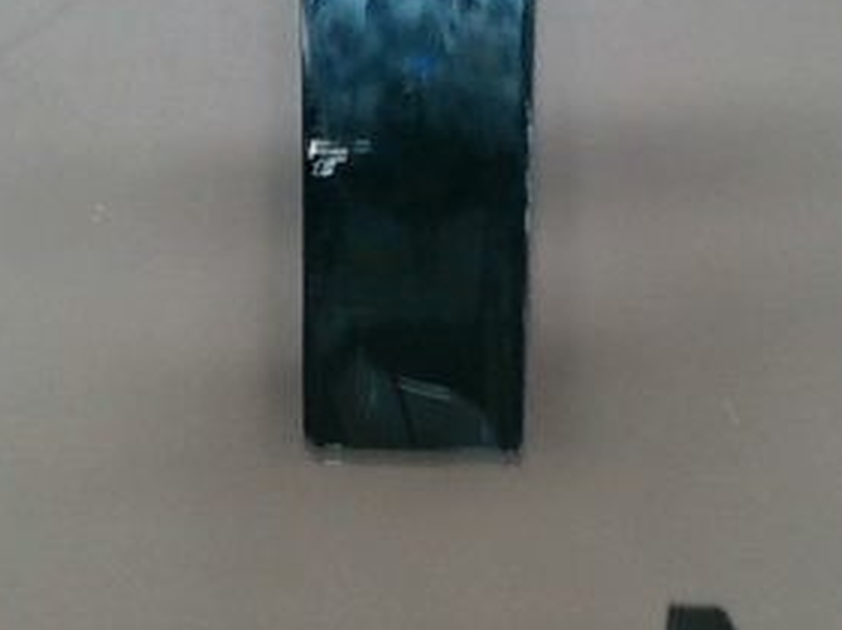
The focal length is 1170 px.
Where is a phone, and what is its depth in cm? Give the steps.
Pixel: (417, 52)
Edges: (303, 209), (529, 209)
Size in pixels = 529 − 303 = 226 px
True size ≈ 6.8 cm
Distance = focal length × true size ÷ size in pixels = 1170 × 6.8 ÷ 226 = 35.2 cm
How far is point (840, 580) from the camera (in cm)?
38.8
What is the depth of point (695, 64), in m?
0.361
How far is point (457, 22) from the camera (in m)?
0.343
